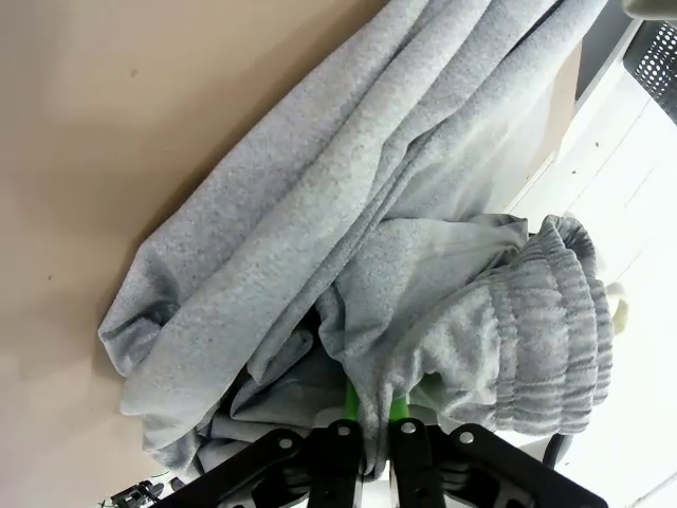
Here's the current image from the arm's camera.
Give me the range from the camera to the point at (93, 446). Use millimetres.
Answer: 153
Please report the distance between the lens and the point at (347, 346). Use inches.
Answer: 4.7
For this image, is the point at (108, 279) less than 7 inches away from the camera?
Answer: yes
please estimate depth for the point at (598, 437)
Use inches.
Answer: 55.6
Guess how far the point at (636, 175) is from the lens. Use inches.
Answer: 47.3
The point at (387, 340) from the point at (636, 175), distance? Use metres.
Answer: 1.664
